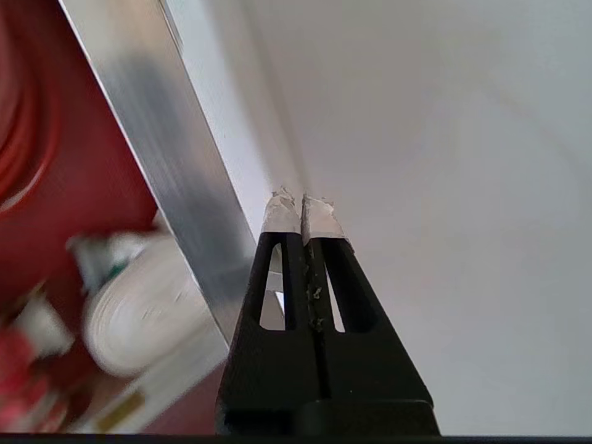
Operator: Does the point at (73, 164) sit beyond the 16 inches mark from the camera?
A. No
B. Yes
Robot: B. Yes
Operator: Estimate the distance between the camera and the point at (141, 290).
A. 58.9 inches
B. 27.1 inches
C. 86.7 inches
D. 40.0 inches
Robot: B. 27.1 inches
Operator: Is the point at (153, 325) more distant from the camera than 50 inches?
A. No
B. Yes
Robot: A. No
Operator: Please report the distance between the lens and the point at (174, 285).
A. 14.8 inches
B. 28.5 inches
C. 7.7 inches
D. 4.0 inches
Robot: B. 28.5 inches
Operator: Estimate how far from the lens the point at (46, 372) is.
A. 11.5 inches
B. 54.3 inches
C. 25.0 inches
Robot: C. 25.0 inches
